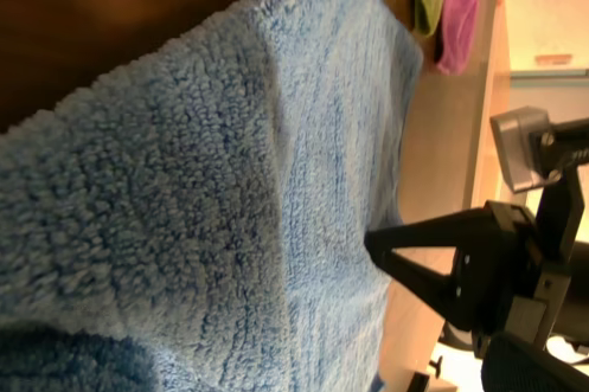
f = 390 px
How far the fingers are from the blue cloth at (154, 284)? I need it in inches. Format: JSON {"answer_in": 1.5}
